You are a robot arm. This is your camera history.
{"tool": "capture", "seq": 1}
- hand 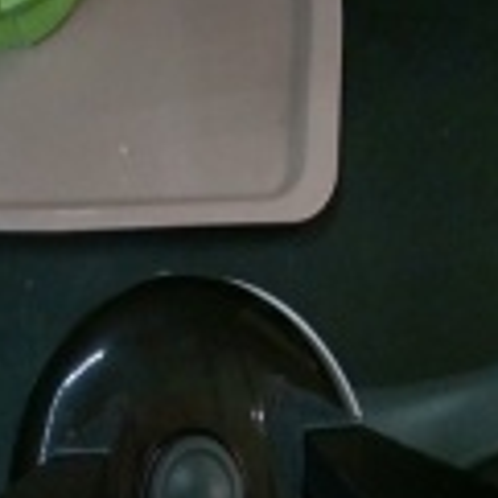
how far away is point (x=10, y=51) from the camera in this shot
Around 266mm.

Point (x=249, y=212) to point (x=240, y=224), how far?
Around 5mm.

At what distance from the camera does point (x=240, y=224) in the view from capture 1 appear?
Around 255mm.

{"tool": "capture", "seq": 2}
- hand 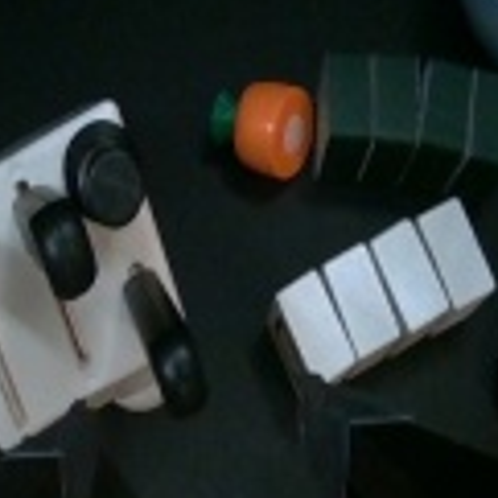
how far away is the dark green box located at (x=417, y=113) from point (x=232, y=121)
Around 88mm.

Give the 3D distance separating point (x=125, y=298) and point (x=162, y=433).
Around 113mm.

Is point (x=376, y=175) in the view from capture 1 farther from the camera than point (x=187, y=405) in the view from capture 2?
Yes.

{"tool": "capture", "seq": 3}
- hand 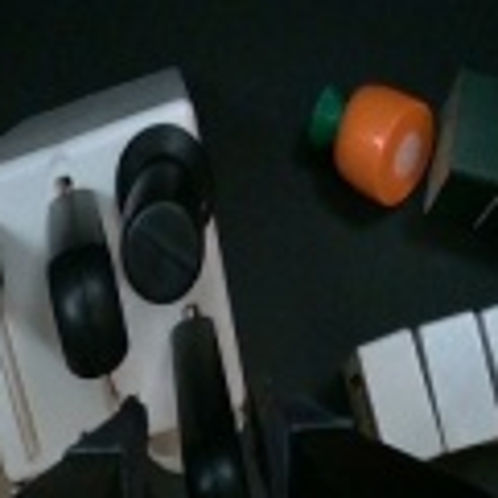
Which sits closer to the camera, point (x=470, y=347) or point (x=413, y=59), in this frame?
Point (x=470, y=347).

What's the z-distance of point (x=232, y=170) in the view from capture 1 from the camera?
Around 262mm.

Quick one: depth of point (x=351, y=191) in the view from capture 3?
Around 294mm.

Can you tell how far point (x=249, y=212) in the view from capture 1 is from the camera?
Around 254mm.

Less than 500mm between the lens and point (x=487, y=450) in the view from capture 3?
Yes.

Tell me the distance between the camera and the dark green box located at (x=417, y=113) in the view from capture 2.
Around 316mm.

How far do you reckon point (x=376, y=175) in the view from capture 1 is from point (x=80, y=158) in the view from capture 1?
Around 120mm.

